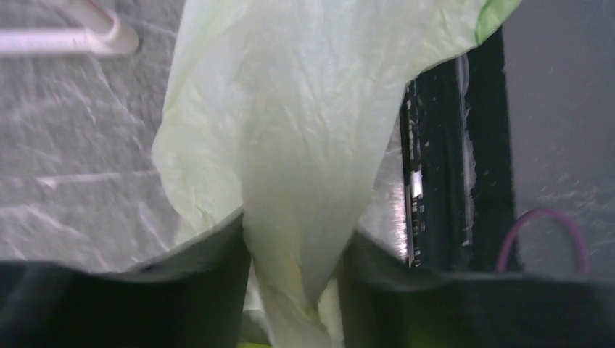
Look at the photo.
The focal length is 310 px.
For this image, determine the depth of the point at x=309, y=134. Reply in plain English.
=> Along the camera's viewing axis, the point at x=309, y=134 is 12.3 centimetres out.
For this image, determine the depth of the point at x=318, y=108. Reply in plain English.
=> Along the camera's viewing axis, the point at x=318, y=108 is 12.3 centimetres out.
For this image, determine the depth of the point at x=525, y=64. Reply in plain English.
=> Along the camera's viewing axis, the point at x=525, y=64 is 36.4 centimetres out.
For this image, determine the depth of the point at x=149, y=135. Reply in plain English.
=> Along the camera's viewing axis, the point at x=149, y=135 is 36.8 centimetres out.
For this image, determine the depth of the point at x=560, y=220. Reply in plain English.
=> Along the camera's viewing axis, the point at x=560, y=220 is 36.3 centimetres out.
For this image, determine the depth of the point at x=505, y=194. Reply in plain English.
=> Along the camera's viewing axis, the point at x=505, y=194 is 36.2 centimetres out.
Range to the point at x=446, y=110? Reply in plain English.
=> From the lens, the point at x=446, y=110 is about 36.5 centimetres away.
Distance of the point at x=505, y=194 relative to the point at x=525, y=64? Reply in plain English.
=> The real-world distance between the point at x=525, y=64 and the point at x=505, y=194 is approximately 15.4 centimetres.
